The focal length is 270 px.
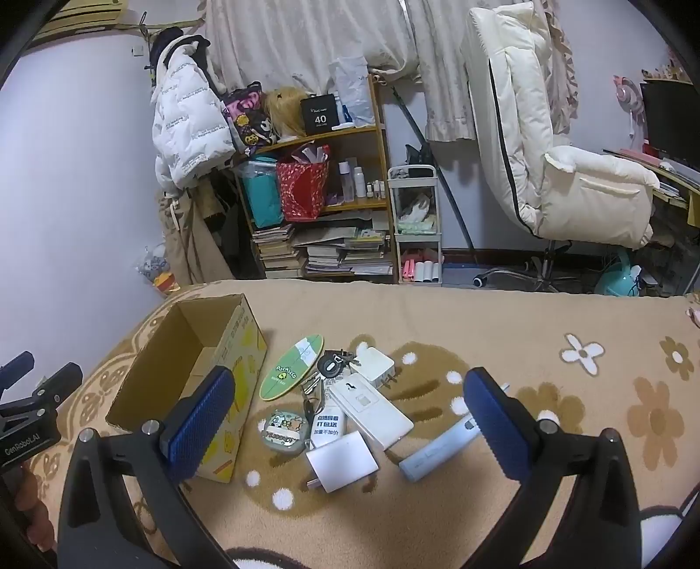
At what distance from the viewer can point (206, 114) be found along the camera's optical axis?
764 mm

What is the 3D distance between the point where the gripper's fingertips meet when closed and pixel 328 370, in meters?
0.254

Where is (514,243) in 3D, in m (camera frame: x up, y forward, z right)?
(0.262, 1.261, 0.909)

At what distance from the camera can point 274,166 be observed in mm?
1042

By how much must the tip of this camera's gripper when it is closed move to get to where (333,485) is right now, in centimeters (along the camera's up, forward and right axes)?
(-16.6, 9.9, -1.7)

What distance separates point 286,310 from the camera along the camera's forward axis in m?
0.540

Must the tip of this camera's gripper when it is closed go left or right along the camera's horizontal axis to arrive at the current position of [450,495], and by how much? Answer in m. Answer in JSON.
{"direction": "right", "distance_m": 0.106}

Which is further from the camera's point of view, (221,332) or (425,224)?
(425,224)

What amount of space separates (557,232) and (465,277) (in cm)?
75.2

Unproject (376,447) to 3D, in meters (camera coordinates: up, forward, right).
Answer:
(-0.183, 0.277, 0.033)

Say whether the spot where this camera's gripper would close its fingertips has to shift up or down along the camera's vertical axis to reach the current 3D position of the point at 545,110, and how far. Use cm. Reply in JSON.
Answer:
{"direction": "up", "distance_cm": 47.5}

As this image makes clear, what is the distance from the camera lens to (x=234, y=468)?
0.267 metres

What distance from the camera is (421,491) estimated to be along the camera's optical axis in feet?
0.720

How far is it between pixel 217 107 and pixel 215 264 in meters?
0.777

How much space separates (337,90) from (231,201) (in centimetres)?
79.9

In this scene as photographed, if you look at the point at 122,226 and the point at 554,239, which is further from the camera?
the point at 122,226

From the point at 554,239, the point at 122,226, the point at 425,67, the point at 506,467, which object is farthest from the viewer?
the point at 122,226

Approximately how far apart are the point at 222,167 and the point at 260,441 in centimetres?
113.1

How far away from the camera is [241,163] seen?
105.5 centimetres

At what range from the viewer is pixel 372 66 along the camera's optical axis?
88.9 centimetres

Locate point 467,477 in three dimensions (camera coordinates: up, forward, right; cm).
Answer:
(-20.1, 21.9, 12.8)

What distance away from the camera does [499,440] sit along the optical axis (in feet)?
0.226

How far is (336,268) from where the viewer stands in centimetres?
130.6

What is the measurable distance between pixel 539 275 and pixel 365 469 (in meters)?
1.117

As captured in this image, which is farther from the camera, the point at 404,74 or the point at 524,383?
the point at 404,74

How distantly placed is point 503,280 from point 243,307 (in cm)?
119.5

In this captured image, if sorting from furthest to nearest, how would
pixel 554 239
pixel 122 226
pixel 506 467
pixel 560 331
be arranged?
pixel 122 226 > pixel 554 239 > pixel 560 331 > pixel 506 467
